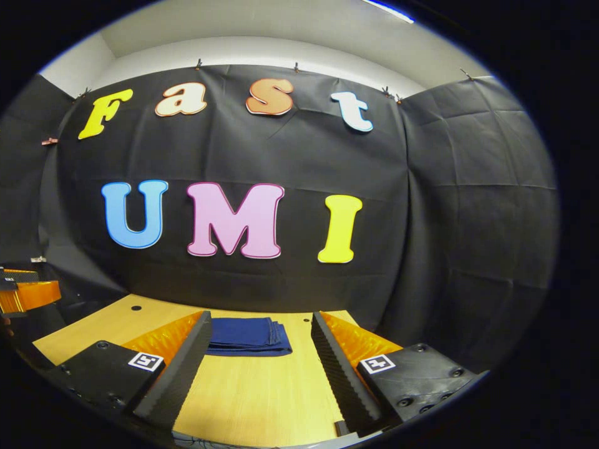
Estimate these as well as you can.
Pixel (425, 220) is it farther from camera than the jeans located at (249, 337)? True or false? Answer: true
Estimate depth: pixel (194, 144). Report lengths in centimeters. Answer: 64.4cm
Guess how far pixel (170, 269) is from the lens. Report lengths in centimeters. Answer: 68.6cm
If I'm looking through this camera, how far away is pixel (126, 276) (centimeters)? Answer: 64.6cm
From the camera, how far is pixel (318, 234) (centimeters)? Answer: 77.1cm
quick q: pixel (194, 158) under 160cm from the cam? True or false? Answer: true
